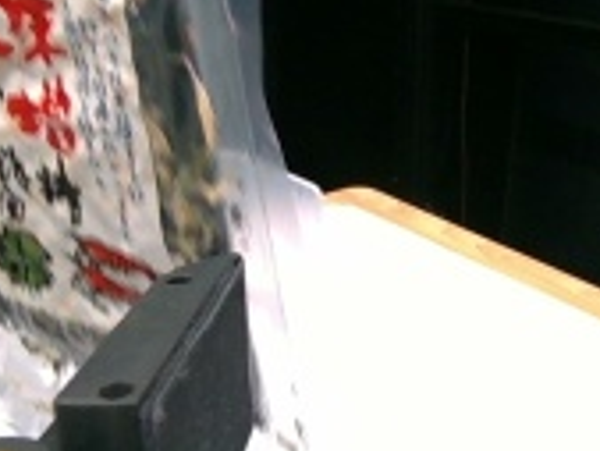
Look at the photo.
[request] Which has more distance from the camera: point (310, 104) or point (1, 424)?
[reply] point (310, 104)
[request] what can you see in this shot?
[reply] A clear plastic food packet with red and black printing, a black gripper finger, and a white tabletop with a wood-coloured edge against a dark background.
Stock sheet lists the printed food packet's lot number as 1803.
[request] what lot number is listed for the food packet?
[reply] Lot 1803
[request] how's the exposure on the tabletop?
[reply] It's blown out to near pure white, with no surface detail left.
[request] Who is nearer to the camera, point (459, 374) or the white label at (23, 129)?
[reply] the white label at (23, 129)
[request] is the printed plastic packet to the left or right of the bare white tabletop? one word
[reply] Left
